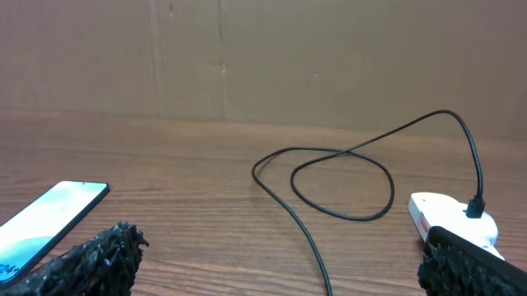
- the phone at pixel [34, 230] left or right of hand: Left.
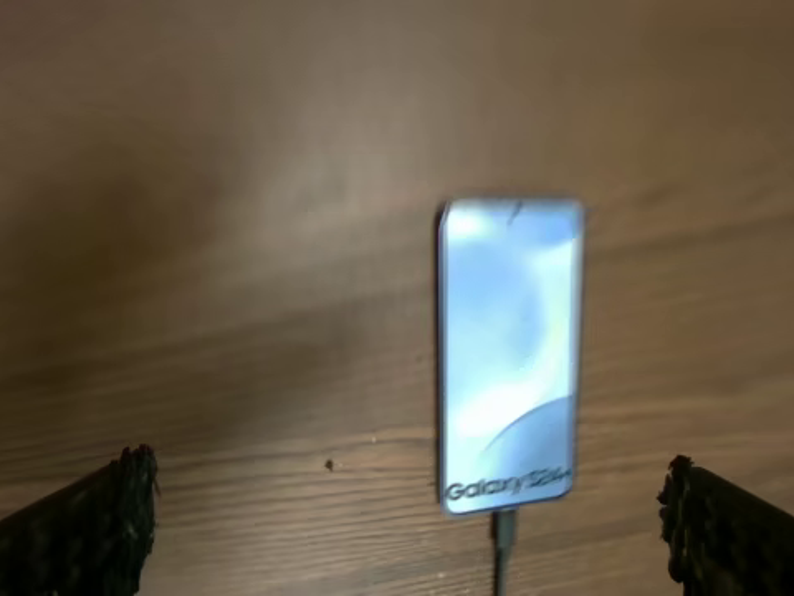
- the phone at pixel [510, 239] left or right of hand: Right.
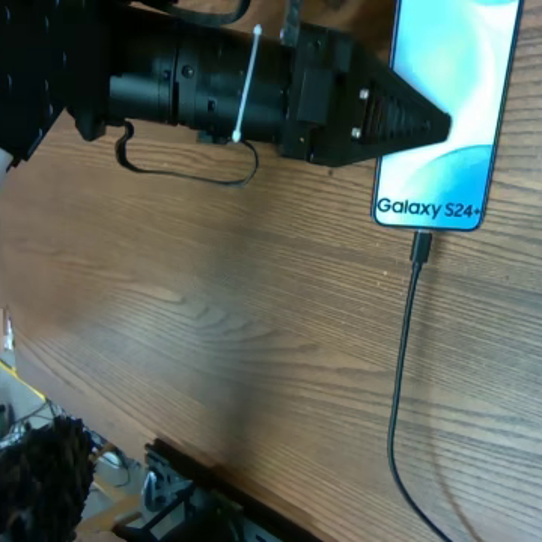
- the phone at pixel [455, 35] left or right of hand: Right.
